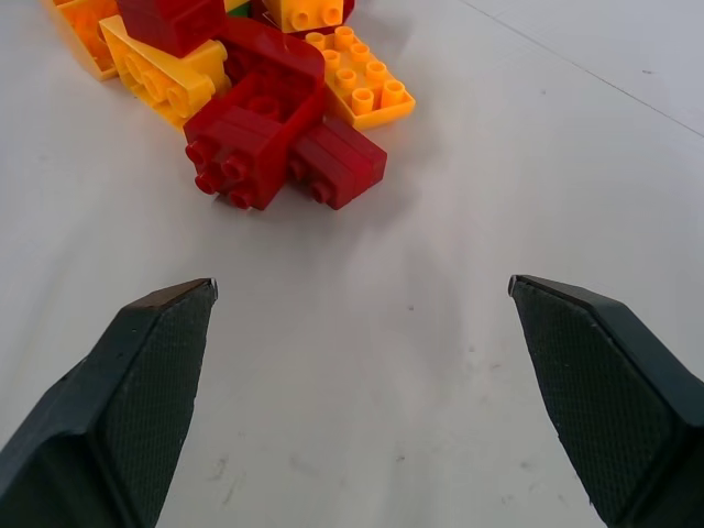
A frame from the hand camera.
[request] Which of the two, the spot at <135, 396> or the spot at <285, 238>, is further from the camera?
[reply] the spot at <285, 238>
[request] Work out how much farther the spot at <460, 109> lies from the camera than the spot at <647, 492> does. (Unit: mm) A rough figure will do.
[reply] roughly 155 mm
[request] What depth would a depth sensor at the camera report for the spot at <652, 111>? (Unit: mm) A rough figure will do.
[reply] roughly 231 mm
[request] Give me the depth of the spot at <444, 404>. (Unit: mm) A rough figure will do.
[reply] roughly 141 mm
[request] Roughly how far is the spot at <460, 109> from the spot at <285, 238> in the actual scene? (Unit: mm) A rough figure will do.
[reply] roughly 116 mm
